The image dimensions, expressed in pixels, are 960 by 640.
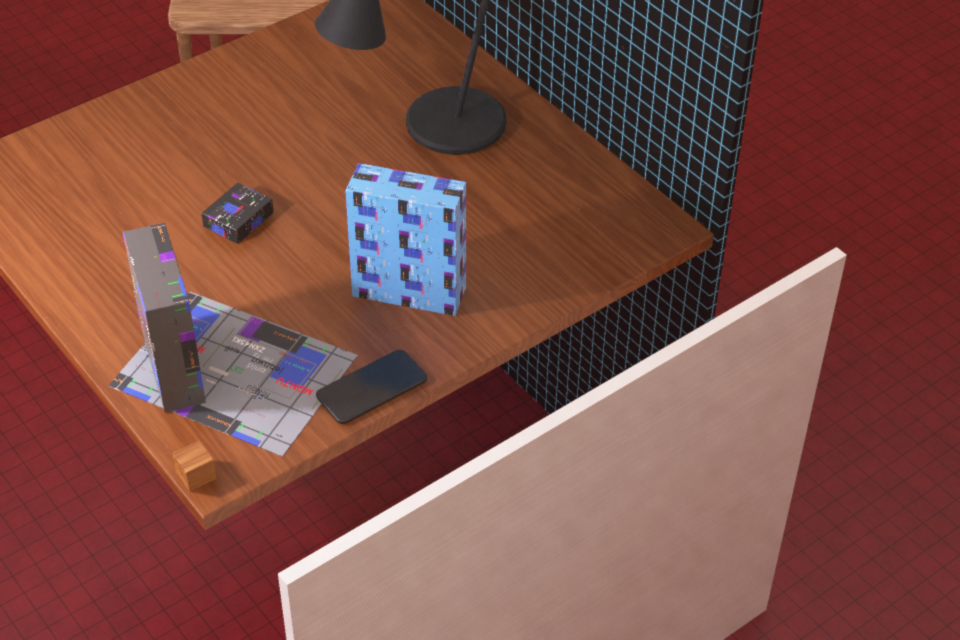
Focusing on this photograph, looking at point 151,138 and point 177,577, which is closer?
point 151,138

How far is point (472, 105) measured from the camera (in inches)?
111.11

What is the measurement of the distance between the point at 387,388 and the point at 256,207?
41.6 cm

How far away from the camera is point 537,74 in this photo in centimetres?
285.1

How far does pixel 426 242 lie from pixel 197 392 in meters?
0.39

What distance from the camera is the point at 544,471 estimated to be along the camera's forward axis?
2.25 meters

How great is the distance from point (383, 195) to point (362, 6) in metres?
0.33

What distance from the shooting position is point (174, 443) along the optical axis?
2334 millimetres

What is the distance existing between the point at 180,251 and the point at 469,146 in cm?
49.9

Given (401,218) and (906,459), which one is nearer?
(401,218)

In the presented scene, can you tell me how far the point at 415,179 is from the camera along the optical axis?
2.40 m

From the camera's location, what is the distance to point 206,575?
122.14 inches

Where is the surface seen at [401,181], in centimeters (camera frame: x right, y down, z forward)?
(-11.1, -19.5, 239.5)

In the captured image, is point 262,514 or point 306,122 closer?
point 306,122

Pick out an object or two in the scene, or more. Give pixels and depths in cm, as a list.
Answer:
- cube [194, 465]: 225.5 cm

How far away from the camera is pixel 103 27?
13.966 ft

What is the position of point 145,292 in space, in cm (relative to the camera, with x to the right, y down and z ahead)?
(-44.3, -3.6, 224.8)

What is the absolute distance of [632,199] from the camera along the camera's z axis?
2.69 m
